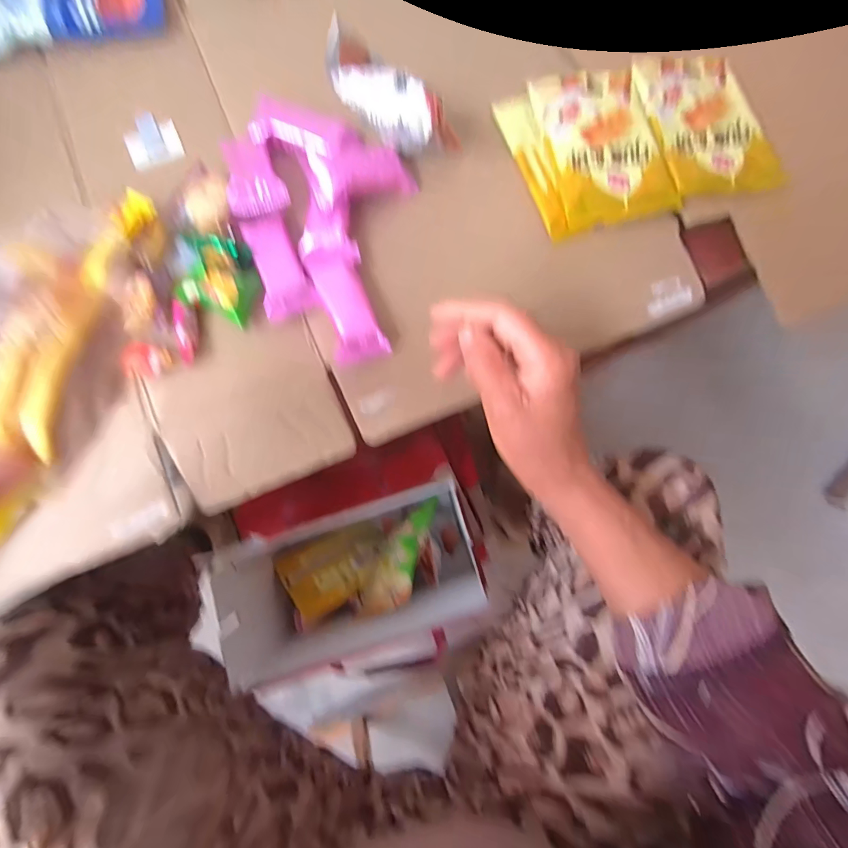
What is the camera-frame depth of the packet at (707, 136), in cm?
38.5
